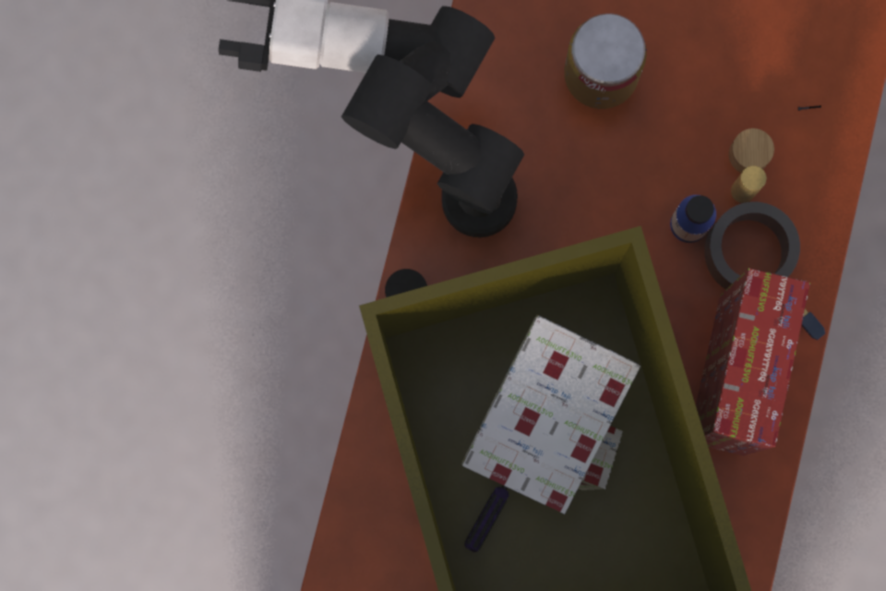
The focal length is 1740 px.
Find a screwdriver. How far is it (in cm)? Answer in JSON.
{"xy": [486, 519], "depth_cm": 194.7}
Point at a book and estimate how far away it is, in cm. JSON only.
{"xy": [550, 414], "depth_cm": 185.1}
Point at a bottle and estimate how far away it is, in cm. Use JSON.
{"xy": [693, 218], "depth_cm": 191.1}
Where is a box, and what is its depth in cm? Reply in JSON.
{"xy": [750, 361], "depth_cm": 178.2}
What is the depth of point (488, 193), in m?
1.81
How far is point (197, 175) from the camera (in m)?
2.67
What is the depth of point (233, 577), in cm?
259.0
